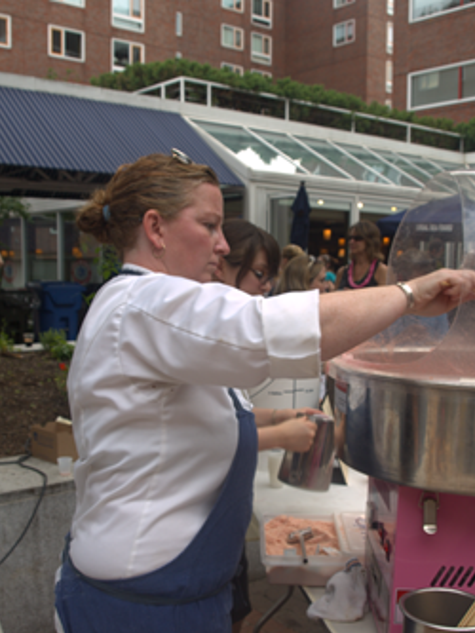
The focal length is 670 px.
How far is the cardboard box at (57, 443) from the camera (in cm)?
349.8
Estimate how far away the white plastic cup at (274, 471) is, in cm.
292.2
